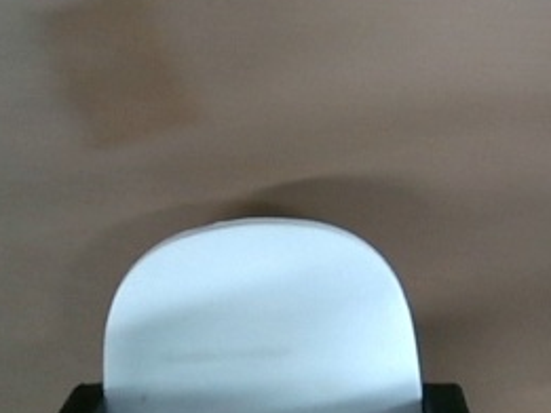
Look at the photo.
The mouse at (x=264, y=409) appears at a camera distance of 15.8 centimeters.
The point at (x=7, y=331) appears at a camera distance of 18.2 centimeters.
The point at (x=1, y=146) appears at a camera distance of 16.5 centimeters.
The point at (x=127, y=79) appears at a camera distance of 15.9 centimeters.
